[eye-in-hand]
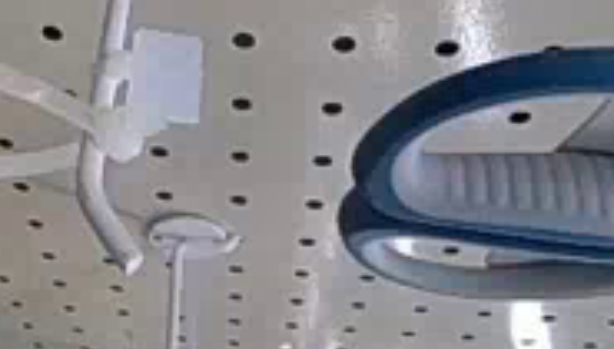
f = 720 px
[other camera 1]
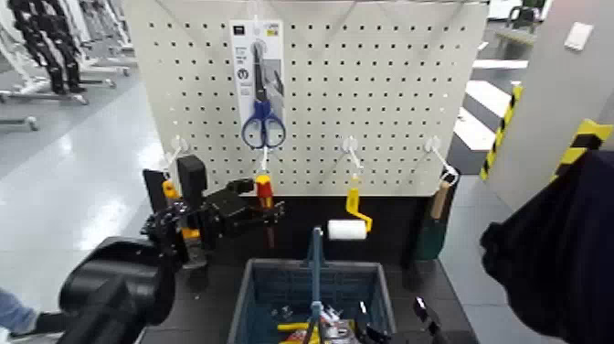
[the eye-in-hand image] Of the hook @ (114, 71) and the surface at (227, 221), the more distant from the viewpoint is the surface at (227, 221).
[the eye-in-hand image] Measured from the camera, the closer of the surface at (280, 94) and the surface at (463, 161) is the surface at (463, 161).
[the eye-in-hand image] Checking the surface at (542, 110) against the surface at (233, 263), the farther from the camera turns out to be the surface at (233, 263).
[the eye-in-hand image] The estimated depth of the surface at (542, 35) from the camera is 21.0 centimetres.
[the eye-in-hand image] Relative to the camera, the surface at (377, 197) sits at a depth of 11.5 centimetres.
